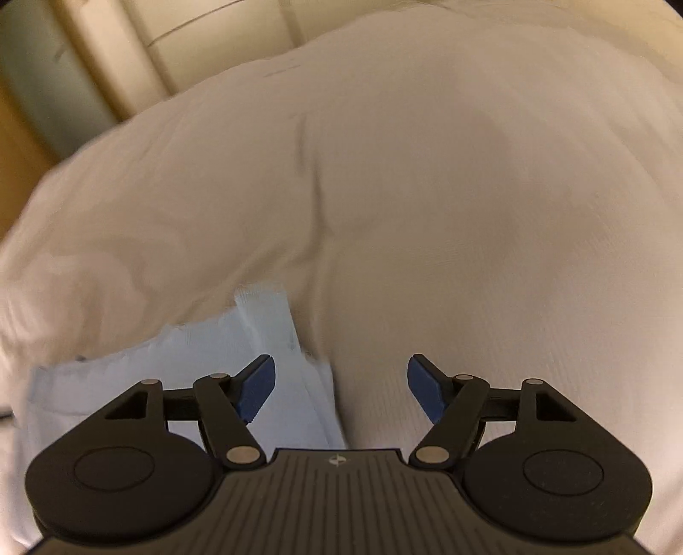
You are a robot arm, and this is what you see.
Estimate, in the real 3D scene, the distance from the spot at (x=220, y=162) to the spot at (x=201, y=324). 269mm
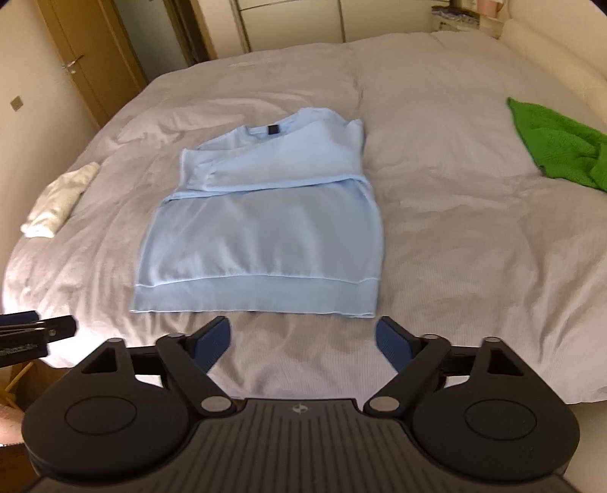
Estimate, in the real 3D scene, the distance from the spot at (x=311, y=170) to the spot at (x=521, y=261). 434mm
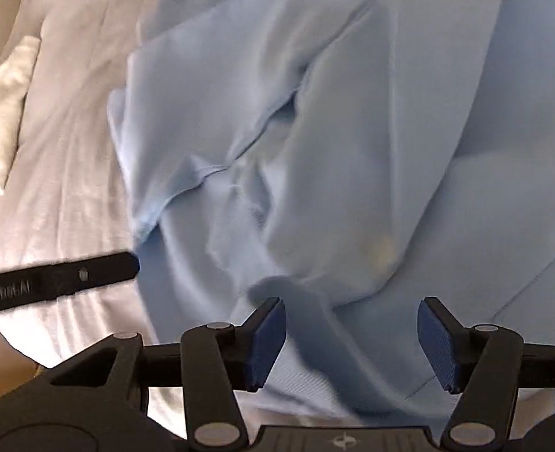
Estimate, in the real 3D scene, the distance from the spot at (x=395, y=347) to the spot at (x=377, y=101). 131mm
